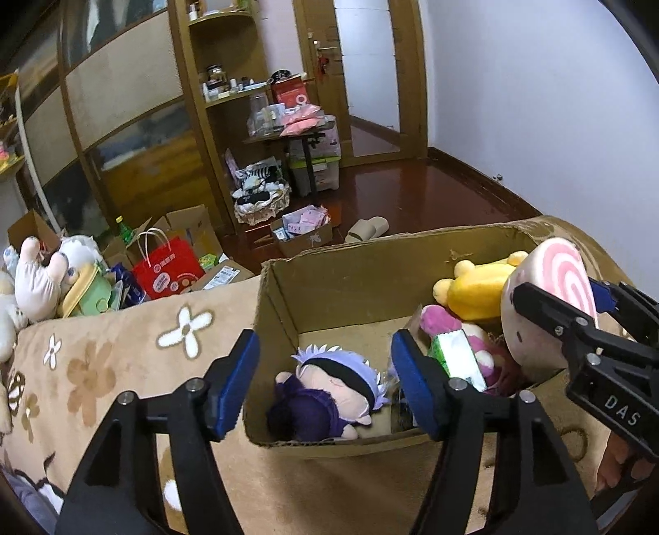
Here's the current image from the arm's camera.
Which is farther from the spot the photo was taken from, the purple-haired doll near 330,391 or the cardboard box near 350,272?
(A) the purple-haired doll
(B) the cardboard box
B
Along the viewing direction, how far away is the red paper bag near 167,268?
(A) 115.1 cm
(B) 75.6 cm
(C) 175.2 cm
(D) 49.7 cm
B
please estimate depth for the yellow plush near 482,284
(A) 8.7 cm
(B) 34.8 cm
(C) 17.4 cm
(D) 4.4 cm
C
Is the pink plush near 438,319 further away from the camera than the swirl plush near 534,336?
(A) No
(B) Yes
B
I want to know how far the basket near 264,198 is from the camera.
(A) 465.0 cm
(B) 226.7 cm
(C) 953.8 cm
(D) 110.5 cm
D
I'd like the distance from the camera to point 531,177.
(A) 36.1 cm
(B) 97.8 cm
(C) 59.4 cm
B
